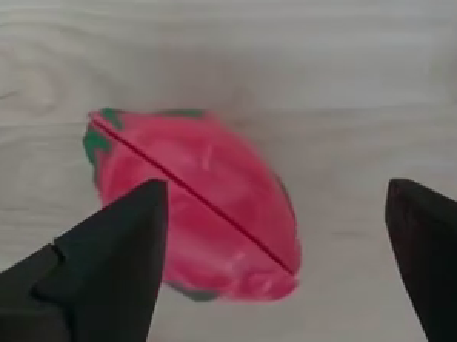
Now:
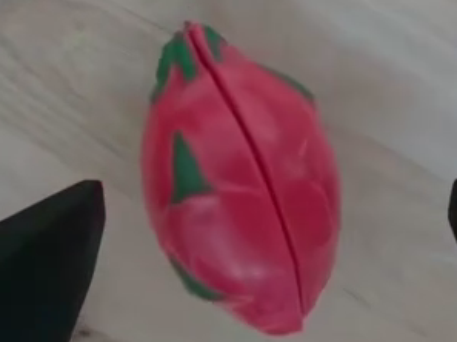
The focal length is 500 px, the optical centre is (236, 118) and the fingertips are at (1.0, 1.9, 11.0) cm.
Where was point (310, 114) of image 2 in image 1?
[208, 125]
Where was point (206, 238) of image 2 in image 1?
[178, 254]
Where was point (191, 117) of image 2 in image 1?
[122, 179]
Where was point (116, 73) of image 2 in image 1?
[71, 173]
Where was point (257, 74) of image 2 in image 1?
[154, 123]
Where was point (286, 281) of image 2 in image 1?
[256, 253]
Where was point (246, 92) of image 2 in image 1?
[152, 140]
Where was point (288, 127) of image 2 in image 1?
[195, 146]
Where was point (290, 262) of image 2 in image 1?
[246, 238]
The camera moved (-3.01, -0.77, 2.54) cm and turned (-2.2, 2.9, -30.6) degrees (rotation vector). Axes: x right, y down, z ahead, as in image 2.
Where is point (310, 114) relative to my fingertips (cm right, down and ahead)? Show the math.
Match in image 1: (208, 125)
Lens distortion: small
With the camera's turn undone = (208, 125) rotated by (2.2, -2.9, 30.6) degrees = (189, 85)
Parallax in x = 189 - 310 = -121 px
Pixels from centre = 189 - 236 = -47 px
Depth = (focal length * move right - pixels from centre * move ahead) / parallax = (500 * (-3.01) - (-47) * 2.54) / (-121) = (-1505 - (-119.38)) / (-121) = -1385.62 / (-121) = 11.5 cm
Right of the camera = (x - centre x) * depth / focal length = (310 - 236) * 11.5 / 500 = 1.7 cm
Down from the camera = (y - centre y) * depth / focal length = (114 - 118) * 11.5 / 500 = -0.1 cm
From the fingertips = (right, down, depth) - fingertips = (1.7, -0.1, 11.5) - (1.0, 1.9, 11.0) = (0.7, -2.0, 0.5) cm
Would closing now pinch that exact spot? maybe
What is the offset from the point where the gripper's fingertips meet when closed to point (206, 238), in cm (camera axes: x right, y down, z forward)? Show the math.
Match in image 1: (178, 254)
Lens distortion: small
With the camera's turn undone = (178, 254) rotated by (2.2, -2.9, 30.6) degrees = (97, 181)
Parallax in x = 97 - 206 = -109 px
Pixels from centre = 97 - 236 = -139 px
Depth = (focal length * move right - pixels from centre * move ahead) / parallax = (500 * (-3.01) - (-139) * 2.54) / (-109) = (-1505 - (-353.06)) / (-109) = -1151.94 / (-109) = 10.6 cm
Right of the camera = (x - centre x) * depth / focal length = (206 - 236) * 10.6 / 500 = -0.6 cm
Down from the camera = (y - centre y) * depth / focal length = (238 - 118) * 10.6 / 500 = 2.5 cm
From the fingertips = (right, down, depth) - fingertips = (-0.6, 2.5, 10.6) - (1.0, 1.9, 11.0) = (-1.6, 0.6, -0.4) cm
Would closing now pinch that exact spot? yes
